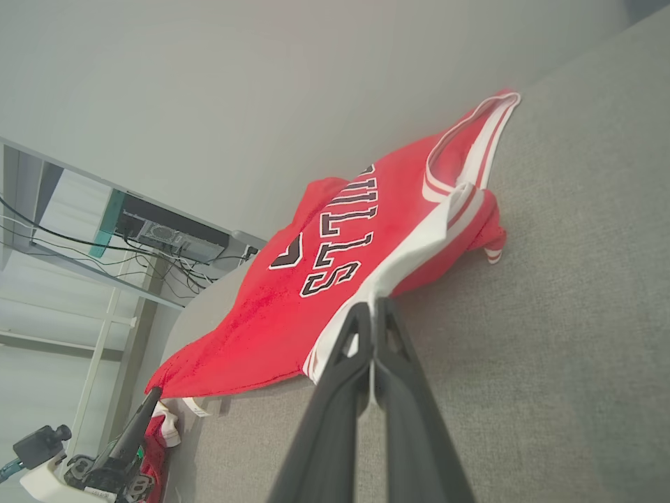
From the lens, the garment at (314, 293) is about 32.7cm away.
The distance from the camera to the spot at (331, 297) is 30.6cm.
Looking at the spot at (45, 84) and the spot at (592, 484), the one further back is the spot at (45, 84).
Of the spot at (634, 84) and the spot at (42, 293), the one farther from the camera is the spot at (42, 293).
